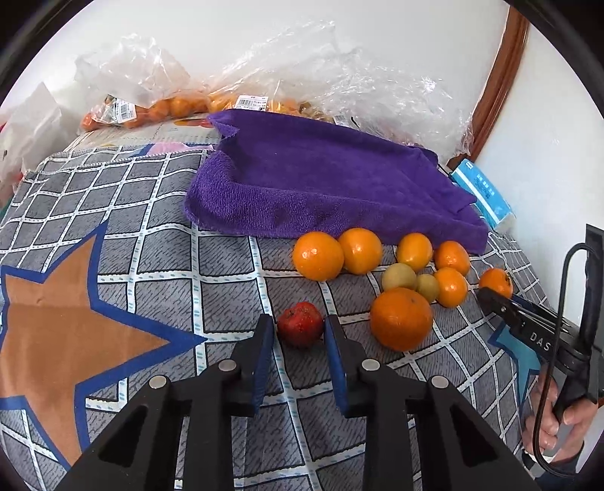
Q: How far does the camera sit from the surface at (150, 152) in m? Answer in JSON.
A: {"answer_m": 0.207}
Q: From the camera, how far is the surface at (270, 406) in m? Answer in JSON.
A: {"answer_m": 0.092}
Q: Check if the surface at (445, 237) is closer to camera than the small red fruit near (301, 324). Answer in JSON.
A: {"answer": false}
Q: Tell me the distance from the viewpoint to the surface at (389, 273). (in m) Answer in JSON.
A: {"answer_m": 0.156}
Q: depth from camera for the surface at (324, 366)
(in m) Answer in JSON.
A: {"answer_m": 0.113}
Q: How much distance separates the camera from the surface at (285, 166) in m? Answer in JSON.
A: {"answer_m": 0.236}
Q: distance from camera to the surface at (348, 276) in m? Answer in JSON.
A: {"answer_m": 0.163}
